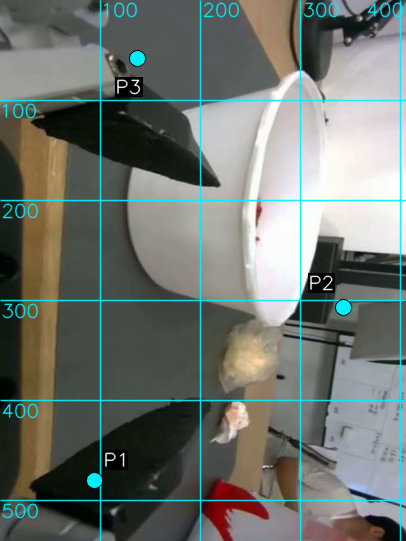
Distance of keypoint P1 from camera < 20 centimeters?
yes
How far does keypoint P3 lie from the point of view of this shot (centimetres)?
21.8
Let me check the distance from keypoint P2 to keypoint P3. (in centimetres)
285.6
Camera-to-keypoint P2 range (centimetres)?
279.4
